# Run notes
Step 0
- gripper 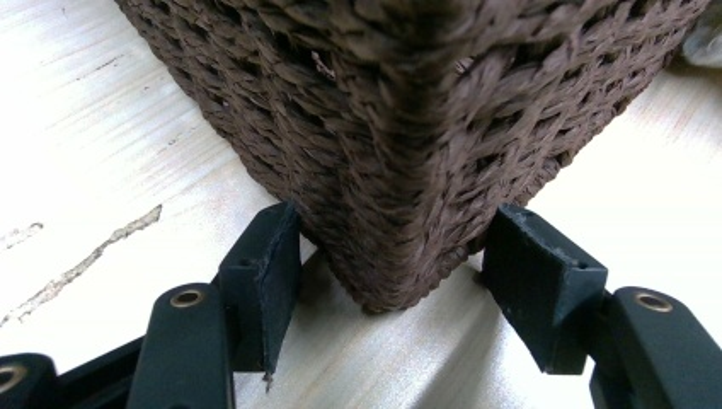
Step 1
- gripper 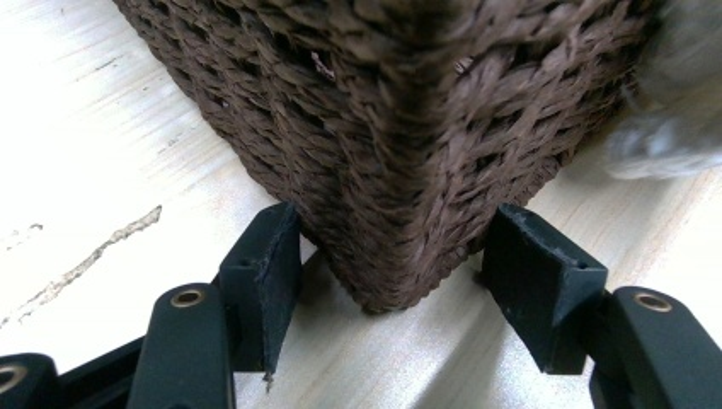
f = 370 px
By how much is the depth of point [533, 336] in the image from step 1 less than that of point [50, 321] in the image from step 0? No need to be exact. 0.03 m
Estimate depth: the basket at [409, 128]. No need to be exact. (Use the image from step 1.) 0.05 m
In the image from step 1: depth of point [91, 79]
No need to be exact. 0.15 m
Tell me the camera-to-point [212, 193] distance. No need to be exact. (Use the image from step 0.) 0.12 m
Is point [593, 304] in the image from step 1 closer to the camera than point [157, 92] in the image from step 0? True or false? true
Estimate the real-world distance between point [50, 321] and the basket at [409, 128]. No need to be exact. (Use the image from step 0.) 0.12 m
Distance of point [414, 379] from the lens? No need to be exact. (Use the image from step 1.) 0.10 m
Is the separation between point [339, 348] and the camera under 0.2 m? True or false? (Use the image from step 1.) true
